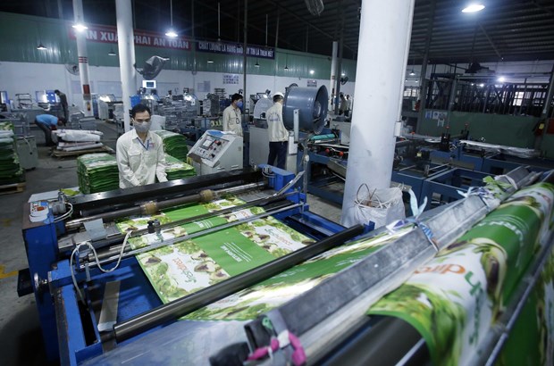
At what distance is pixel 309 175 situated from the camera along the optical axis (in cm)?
521

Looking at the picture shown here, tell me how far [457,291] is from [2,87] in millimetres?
15537

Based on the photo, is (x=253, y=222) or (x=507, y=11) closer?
(x=253, y=222)

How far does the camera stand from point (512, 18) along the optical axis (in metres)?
10.1

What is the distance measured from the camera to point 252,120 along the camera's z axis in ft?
26.4

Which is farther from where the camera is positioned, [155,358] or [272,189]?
[272,189]

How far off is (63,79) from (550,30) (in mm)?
17927

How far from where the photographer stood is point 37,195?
206 centimetres

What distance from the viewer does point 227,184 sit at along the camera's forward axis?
8.17 feet

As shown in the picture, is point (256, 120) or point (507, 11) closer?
point (256, 120)

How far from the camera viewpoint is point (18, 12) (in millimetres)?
11875

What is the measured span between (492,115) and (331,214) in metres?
5.04

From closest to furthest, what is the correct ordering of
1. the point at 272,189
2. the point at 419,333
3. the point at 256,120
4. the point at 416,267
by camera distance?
the point at 419,333
the point at 416,267
the point at 272,189
the point at 256,120

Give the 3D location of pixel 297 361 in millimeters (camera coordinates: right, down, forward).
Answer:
(29, 261, 463)

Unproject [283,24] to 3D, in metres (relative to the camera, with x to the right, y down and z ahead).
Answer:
(0.33, -7.87, 15.72)

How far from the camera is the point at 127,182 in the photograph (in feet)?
9.86

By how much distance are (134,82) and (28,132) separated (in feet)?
8.89

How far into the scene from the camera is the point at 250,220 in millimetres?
2062

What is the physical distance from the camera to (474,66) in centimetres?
991

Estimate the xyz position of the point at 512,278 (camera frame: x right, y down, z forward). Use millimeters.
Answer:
(679, 277, 914)

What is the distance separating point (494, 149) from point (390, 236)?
5.19m

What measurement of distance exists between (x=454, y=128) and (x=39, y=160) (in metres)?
9.80

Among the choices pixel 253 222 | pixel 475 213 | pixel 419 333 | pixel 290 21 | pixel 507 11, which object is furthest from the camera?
pixel 290 21
